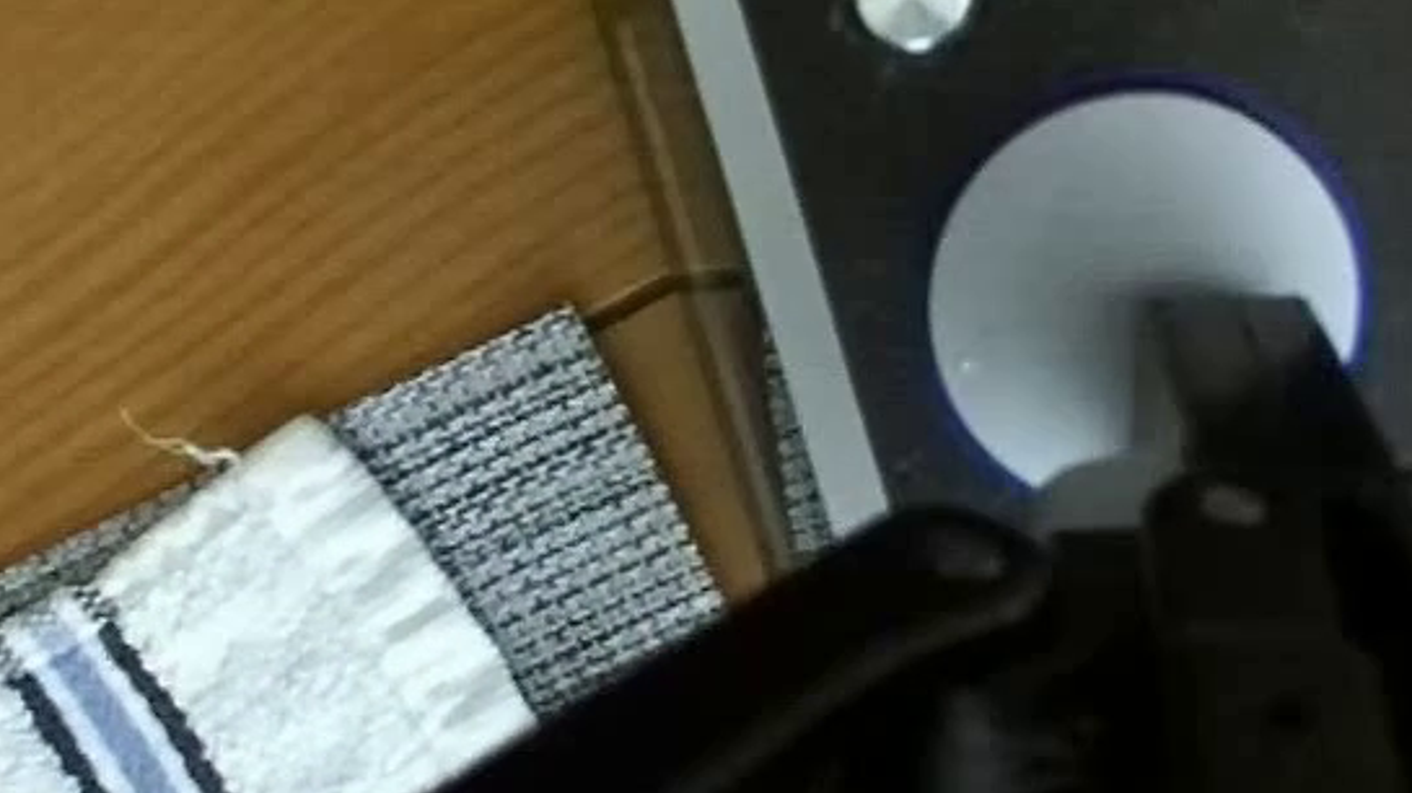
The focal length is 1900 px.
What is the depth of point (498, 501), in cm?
24.2
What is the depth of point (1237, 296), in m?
0.164
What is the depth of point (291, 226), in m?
0.237
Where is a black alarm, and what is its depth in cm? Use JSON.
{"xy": [1143, 22], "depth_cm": 17.0}
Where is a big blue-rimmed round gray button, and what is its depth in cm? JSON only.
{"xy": [1079, 257], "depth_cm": 17.0}
